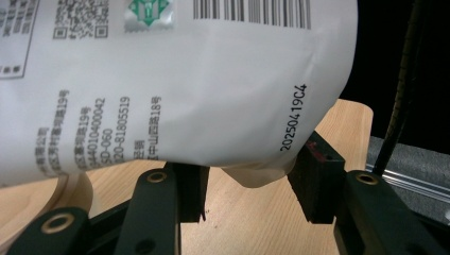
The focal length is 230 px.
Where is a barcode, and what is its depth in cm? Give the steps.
Pixel: (287, 13)
Opposite edges: (193, 14), (309, 14)
Span in pixels = 309 − 193 = 116 px
Actual span ≈ 2.8 cm
Distance = focal length × actual span / span in pixels = 230 × 2.8 / 116 = 5.6 cm
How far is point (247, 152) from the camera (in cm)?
6.2
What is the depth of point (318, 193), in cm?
7.0
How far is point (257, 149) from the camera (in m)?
0.06
